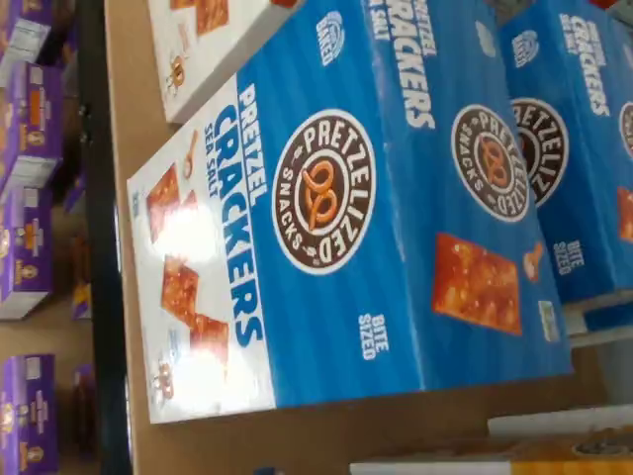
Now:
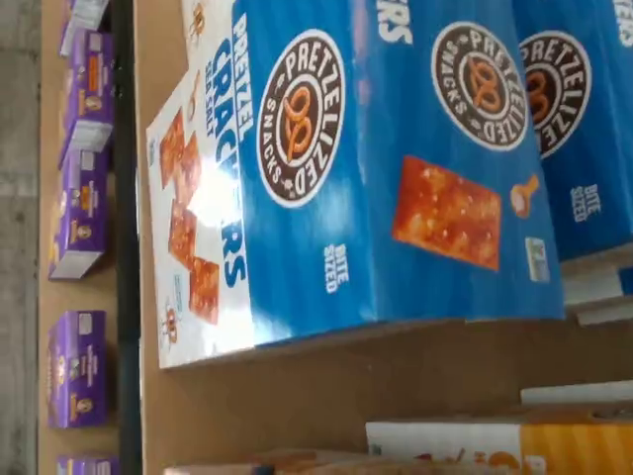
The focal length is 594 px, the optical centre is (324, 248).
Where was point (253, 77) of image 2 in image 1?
[265, 146]
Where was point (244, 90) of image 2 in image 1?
[255, 157]
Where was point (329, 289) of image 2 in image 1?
[366, 356]
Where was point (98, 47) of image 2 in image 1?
[40, 80]
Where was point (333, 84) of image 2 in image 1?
[361, 163]
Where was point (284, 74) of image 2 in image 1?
[302, 147]
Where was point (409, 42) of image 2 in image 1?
[433, 126]
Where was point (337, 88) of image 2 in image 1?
[366, 167]
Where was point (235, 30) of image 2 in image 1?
[242, 98]
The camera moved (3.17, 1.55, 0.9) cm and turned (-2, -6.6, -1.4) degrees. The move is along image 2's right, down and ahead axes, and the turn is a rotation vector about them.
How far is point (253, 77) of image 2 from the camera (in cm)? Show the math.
Same point in image 1: (265, 146)
Lens distortion: small
Corrected for the turn = (265, 146) rotated by (2, 6.6, 1.4) degrees = (336, 124)
Shift in x = 336 - 253 = 83 px
Pixels from centre = 336 - 324 = 12 px
Depth = (focal length * move right - pixels from centre * move ahead) / shift = (594 * 3.17 - 12 * 0.9) / 83 = (1882.98 - 10.8) / 83 = 1872.18 / 83 = 22.6 cm
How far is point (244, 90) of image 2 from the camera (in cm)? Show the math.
Same point in image 1: (255, 157)
Lens distortion: small
Corrected for the turn = (255, 157) rotated by (2, 6.6, 1.4) degrees = (326, 135)
Shift in x = 326 - 244 = 82 px
Pixels from centre = 326 - 324 = 2 px
Depth = (focal length * move right - pixels from centre * move ahead) / shift = (594 * 3.17 - 2 * 0.9) / 82 = (1882.98 - 1.8) / 82 = 1881.18 / 82 = 22.9 cm
